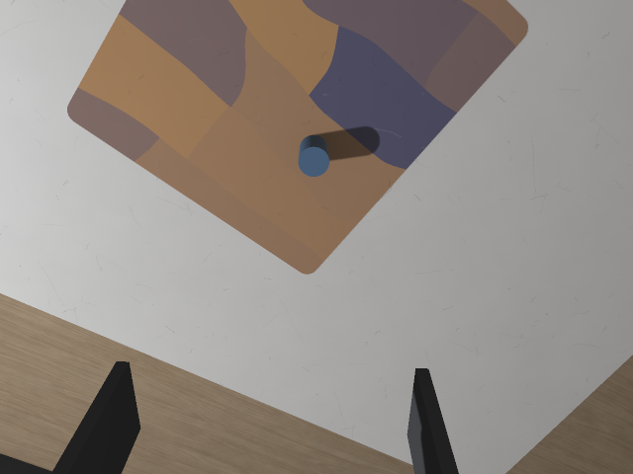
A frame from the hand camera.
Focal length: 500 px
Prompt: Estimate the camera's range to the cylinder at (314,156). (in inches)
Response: ~15 inches

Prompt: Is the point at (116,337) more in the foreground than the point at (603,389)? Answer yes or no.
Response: Yes

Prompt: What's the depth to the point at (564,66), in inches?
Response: ~16 inches

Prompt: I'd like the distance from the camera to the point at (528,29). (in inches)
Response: ~15 inches

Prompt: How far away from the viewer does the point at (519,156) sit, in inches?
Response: ~17 inches

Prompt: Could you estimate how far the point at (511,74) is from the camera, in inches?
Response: ~16 inches

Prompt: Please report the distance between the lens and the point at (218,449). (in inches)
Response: ~63 inches

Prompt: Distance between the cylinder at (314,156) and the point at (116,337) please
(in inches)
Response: ~11 inches

